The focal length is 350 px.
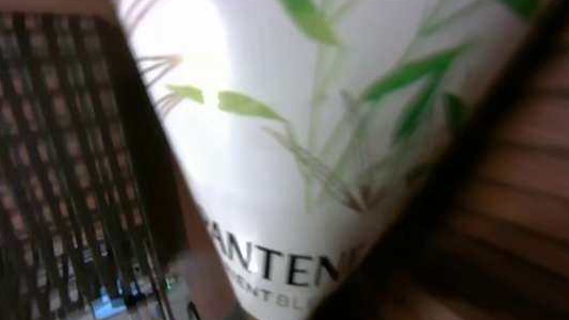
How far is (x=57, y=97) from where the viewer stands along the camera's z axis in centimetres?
35.3

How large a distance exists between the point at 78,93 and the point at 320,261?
38.3cm

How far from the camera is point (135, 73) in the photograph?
0.396m

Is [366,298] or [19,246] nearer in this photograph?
[366,298]

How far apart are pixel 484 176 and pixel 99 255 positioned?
1.465ft

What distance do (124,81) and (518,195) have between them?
0.405 meters

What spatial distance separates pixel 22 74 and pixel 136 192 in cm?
16.6

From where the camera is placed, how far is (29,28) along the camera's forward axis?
0.328m

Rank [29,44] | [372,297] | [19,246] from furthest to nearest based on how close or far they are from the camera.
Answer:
[19,246] → [29,44] → [372,297]

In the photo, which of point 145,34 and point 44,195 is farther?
point 44,195

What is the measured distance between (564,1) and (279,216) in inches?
2.13

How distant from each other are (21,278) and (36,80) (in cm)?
21.3

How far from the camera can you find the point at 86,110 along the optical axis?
0.371 meters

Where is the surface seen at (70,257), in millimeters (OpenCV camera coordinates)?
(-245, 112, 395)

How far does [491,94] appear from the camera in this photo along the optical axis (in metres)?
0.060

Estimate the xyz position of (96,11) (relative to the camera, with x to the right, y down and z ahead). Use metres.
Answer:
(-0.204, -0.161, 0.377)

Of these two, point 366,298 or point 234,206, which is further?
point 366,298

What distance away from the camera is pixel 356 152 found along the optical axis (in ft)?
0.184

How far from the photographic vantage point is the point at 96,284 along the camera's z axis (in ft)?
1.375

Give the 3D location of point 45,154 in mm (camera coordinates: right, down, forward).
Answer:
(-248, -6, 359)

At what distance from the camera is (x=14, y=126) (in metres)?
0.338

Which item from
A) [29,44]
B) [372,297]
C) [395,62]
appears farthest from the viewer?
[29,44]

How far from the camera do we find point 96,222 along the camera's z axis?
0.401 metres
